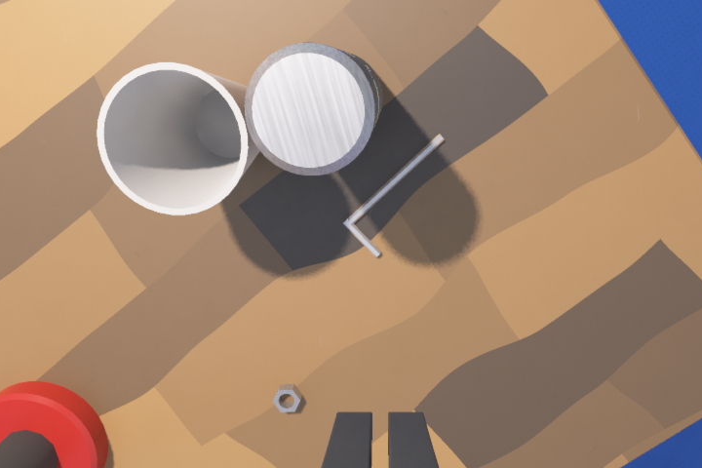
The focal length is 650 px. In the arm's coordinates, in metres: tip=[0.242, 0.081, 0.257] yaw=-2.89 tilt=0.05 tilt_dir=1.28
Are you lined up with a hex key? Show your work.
Hex key: at (383, 191)
Going straight down, the gripper lands at: (392, 183)
Gap right in the picture ≈ -0.005 m
Gap up in the picture ≈ -0.005 m
Picture right, in the arm's axes = (cos(yaw), sin(yaw)) = (cos(-2.89), sin(-2.89)) = (-0.969, -0.249)
Picture up, in the arm's axes = (-sin(yaw), cos(yaw)) = (0.249, -0.969)
Move = gap right × picture right + gap up × picture up = -0.005 × (-0.969, -0.249) + (-0.005) × (0.249, -0.969) = (0.004, 0.006) m
Target = tip + move = (0.242, 0.081) + (0.004, 0.006) = (0.246, 0.087) m
Distance to move = √(0.004² + 0.006²) = 0.007 m
Lined up (within 0.02 m)? 0.007 < 0.02, so yes
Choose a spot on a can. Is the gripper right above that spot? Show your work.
Can: at (312, 107)
Going straight down, the gripper lands at: (392, 183)
Gap right in the picture ≈ -0.031 m
Gap up in the picture ≈ 0.052 m
Picture right, in the arm's axes = (cos(yaw), sin(yaw)) = (cos(-2.89), sin(-2.89)) = (-0.969, -0.249)
Picture up, in the arm's axes = (-sin(yaw), cos(yaw)) = (0.249, -0.969)
Move = gap right × picture right + gap up × picture up = -0.031 × (-0.969, -0.249) + 0.052 × (0.249, -0.969) = (0.043, -0.043) m
Target = tip + move = (0.242, 0.081) + (0.043, -0.043) = (0.285, 0.038) m
Distance to move = √(0.043² + (-0.043)²) = 0.061 m
Lined up (within 0.02 m)? 0.061 ≥ 0.02, so no
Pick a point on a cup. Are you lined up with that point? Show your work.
Cup: at (175, 137)
Going straight down, the gripper lands at: (392, 183)
Gap right in the picture ≈ -0.121 m
Gap up in the picture ≈ 0.030 m
Picture right, in the arm's axes = (cos(yaw), sin(yaw)) = (cos(-2.89), sin(-2.89)) = (-0.969, -0.249)
Picture up, in the arm's axes = (-sin(yaw), cos(yaw)) = (0.249, -0.969)
Move = gap right × picture right + gap up × picture up = -0.121 × (-0.969, -0.249) + 0.030 × (0.249, -0.969) = (0.125, 0.001) m
Target = tip + move = (0.242, 0.081) + (0.125, 0.001) = (0.367, 0.082) m
Distance to move = √(0.125² + 0.001²) = 0.125 m
Lined up (within 0.02 m)? 0.125 ≥ 0.02, so no
